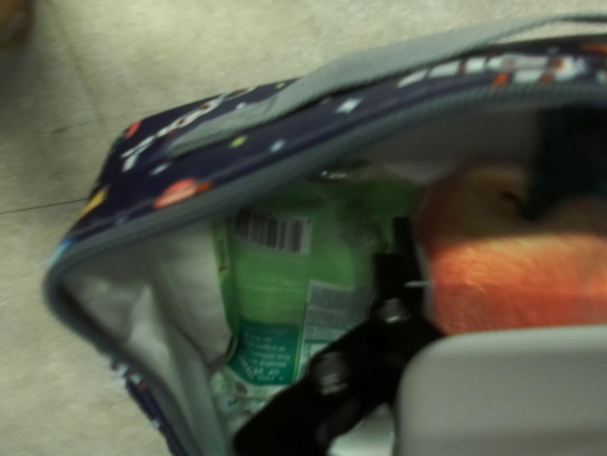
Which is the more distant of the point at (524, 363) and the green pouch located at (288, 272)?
My answer is the green pouch located at (288, 272).

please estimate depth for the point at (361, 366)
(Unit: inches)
It's about 4.0 inches away.

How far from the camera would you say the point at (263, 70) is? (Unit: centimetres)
Depth: 16.3 centimetres.

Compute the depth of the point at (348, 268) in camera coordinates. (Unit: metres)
About 0.165 metres.

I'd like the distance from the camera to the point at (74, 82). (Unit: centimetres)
Roughly 16.6 centimetres from the viewpoint.

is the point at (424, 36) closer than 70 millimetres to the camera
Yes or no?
no

